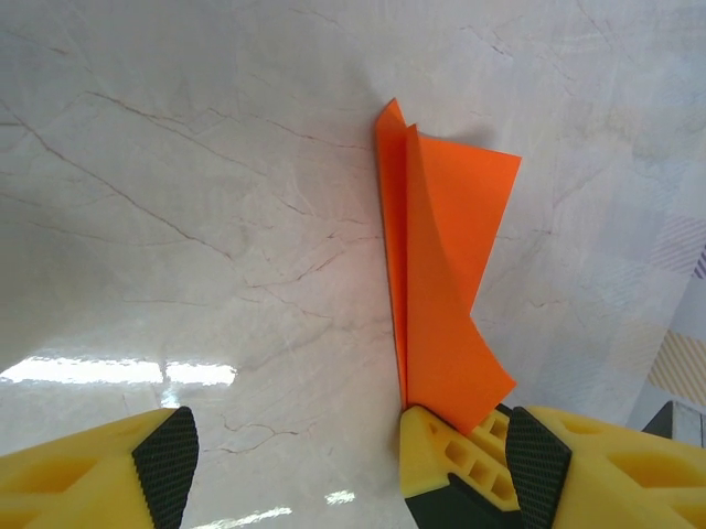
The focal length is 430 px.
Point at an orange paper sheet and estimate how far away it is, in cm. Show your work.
Location: (445, 190)
Edge pixels: (447, 142), (447, 421)
Size in pixels = 421 − 142 = 279 px
Real size ≈ 12.7 cm
Distance from the camera = focal length × real size / size in pixels = 430 × 12.7 / 279 = 19.6 cm
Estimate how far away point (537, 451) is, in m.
0.080
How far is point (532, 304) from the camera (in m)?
0.283
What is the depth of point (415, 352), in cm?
19.6
